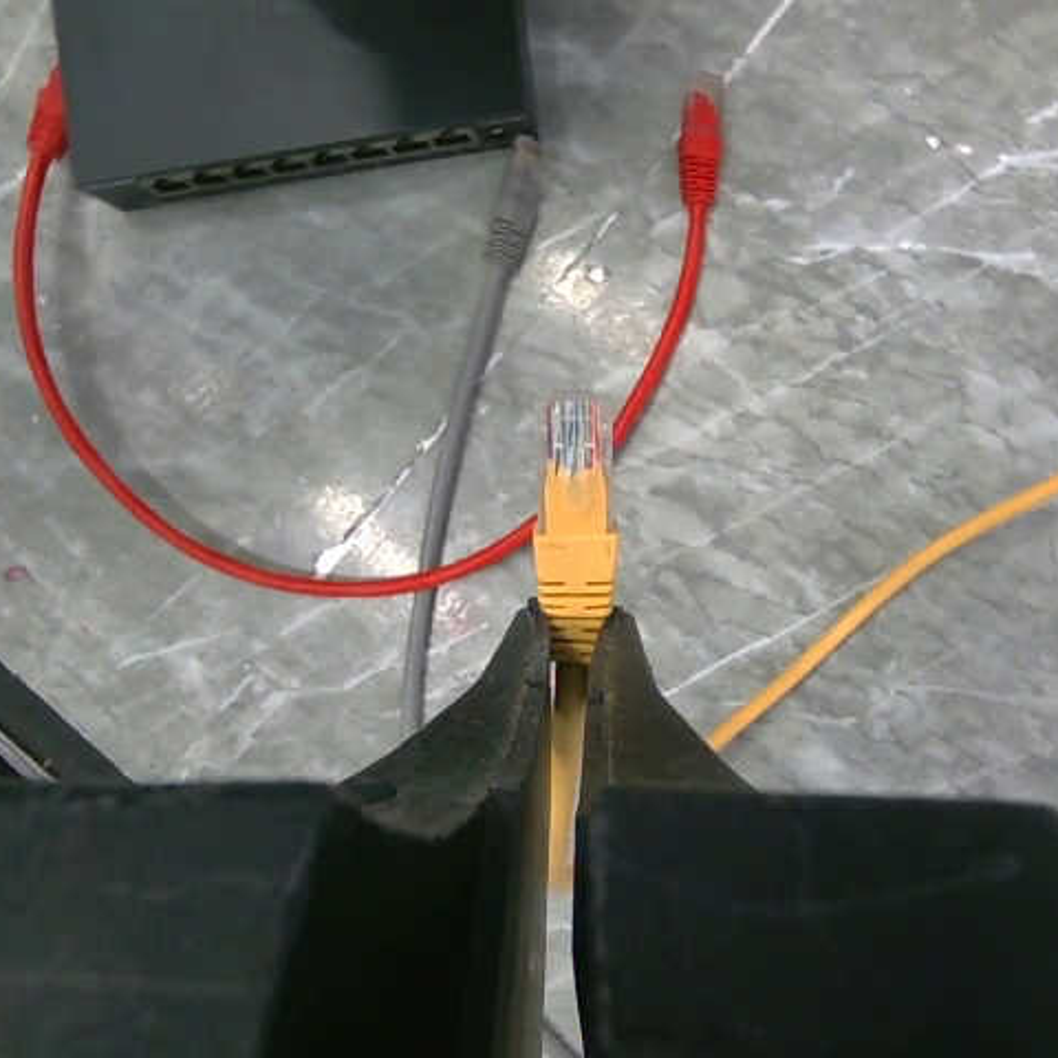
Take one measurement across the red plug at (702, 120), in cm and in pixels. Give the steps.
True span ≈ 4.7 cm
Opposite edges: (702, 73), (702, 206)
Span in pixels = 206 - 73 = 133 px
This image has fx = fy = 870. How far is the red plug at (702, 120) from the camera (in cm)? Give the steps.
Depth = focal length · true span / span in pixels = 870 · 4.7 / 133 = 30.7 cm
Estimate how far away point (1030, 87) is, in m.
0.29
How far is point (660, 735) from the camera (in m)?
0.09
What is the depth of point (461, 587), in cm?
30.9
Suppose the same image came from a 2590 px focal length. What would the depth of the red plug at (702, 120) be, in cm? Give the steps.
Depth = focal length · true span / span in pixels = 2590 · 4.7 / 133 = 91.5 cm
